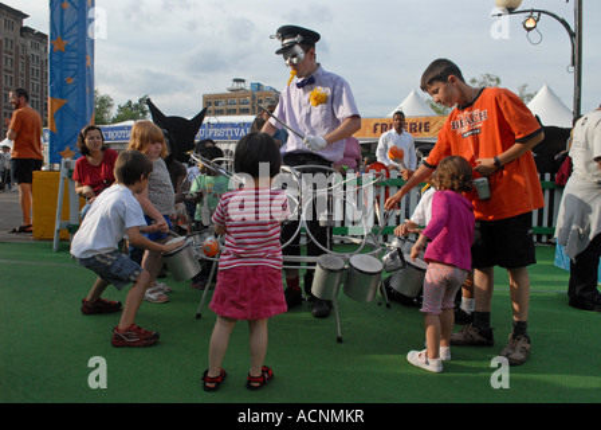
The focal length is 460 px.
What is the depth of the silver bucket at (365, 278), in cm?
284.8
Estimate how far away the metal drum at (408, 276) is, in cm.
299.8
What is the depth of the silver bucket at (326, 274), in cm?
287.5
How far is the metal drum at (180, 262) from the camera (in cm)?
309.2
